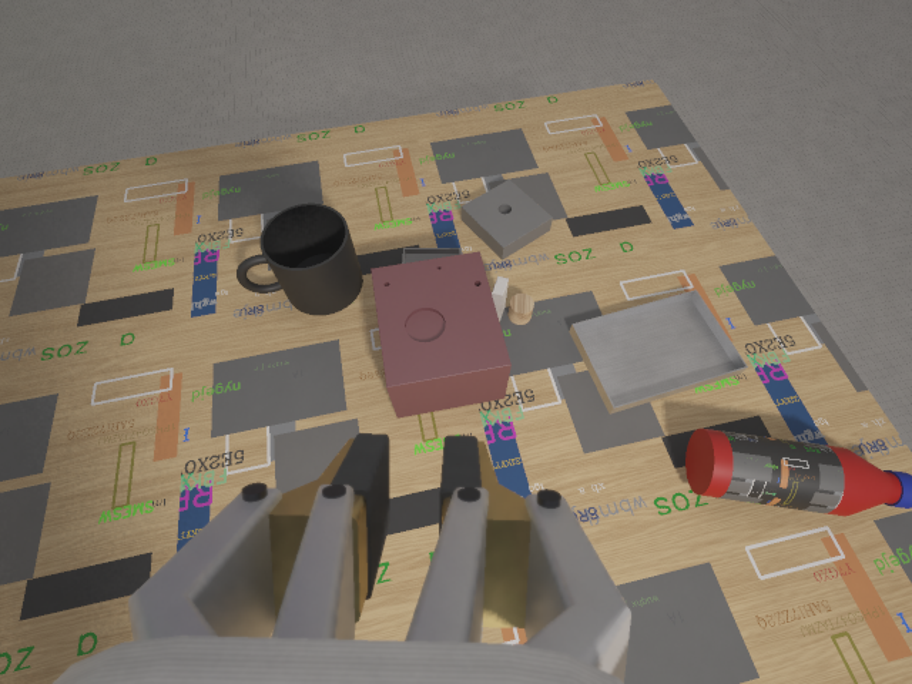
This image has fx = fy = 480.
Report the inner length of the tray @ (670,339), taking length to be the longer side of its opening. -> about 14.5 centimetres
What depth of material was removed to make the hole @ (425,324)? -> about 0.5 centimetres
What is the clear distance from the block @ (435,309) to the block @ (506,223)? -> about 5.8 centimetres
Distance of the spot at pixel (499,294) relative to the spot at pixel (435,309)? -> about 7.4 centimetres
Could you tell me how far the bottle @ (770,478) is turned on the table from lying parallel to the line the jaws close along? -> about 7 degrees
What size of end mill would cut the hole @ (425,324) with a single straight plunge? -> about 3.7 centimetres
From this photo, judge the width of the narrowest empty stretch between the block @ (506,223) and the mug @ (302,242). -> about 14.2 centimetres
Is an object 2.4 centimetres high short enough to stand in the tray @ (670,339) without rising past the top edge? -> no
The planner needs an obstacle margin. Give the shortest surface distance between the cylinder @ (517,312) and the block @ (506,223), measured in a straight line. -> about 6.6 centimetres
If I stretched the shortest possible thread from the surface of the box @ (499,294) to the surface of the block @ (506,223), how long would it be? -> about 6.4 centimetres
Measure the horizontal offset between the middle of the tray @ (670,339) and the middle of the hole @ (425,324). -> about 23.6 centimetres
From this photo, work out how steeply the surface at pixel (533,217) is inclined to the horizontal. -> about 1 degree
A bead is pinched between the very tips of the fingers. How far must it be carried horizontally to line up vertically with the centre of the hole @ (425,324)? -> about 20.0 centimetres
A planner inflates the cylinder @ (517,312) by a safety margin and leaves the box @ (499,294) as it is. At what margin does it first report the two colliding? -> about 0.6 centimetres
